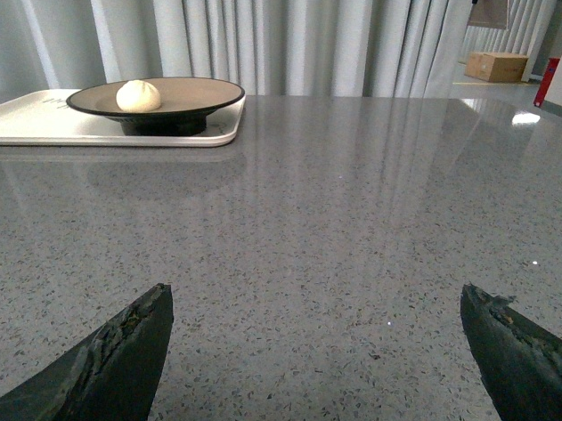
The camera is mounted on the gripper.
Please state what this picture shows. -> The picture shows a speckled grey surface on which a pale, rounded bun rests on a dark-rimmed brown plate above a cream-coloured tray, with two dark gripper fingers in the foreground.
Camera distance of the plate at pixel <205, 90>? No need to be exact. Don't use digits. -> Fifty-six centimetres.
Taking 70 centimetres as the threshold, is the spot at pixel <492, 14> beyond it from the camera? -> Yes.
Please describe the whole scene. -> A glossy, speckled grey surface extends across the view, with two dark, textured gripper fingers entering from the lower corners. Towards the back on the left, a pale, rounded bun sits on a round brown plate with a dark rim, above a cream-coloured tray. Behind the surface hangs a pale pleated curtain, and a cardboard box is visible in the background on the right.
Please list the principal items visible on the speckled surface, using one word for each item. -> Bun, plate, tray
